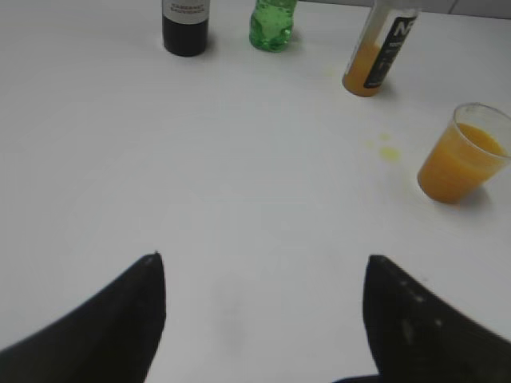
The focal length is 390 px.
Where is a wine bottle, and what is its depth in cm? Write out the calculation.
Position in the image: (185, 16)
Edges: (163, 28), (207, 28)
Size in pixels = 207 − 163 = 44 px
Actual size ≈ 5.4 cm
Distance = focal length × actual size / size in pixels = 390 × 5.4 / 44 = 47.9 cm
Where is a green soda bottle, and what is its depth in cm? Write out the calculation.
Position in the image: (272, 16)
Edges: (251, 20), (291, 27)
Size in pixels = √((291 − 251)² + (27 − 20)²) = 41 px
Actual size ≈ 5.3 cm
Distance = focal length × actual size / size in pixels = 390 × 5.3 / 41 = 50.4 cm
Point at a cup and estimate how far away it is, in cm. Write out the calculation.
Position in the image: (473, 149)
Edges: (443, 202), (497, 110)
Size in pixels = √((497 − 443)² + (202 − 110)²) = 107 px
Actual size ≈ 10.0 cm
Distance = focal length × actual size / size in pixels = 390 × 10.0 / 107 = 36.4 cm
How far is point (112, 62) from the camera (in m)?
0.490
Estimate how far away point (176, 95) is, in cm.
46.5
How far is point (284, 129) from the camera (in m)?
0.447
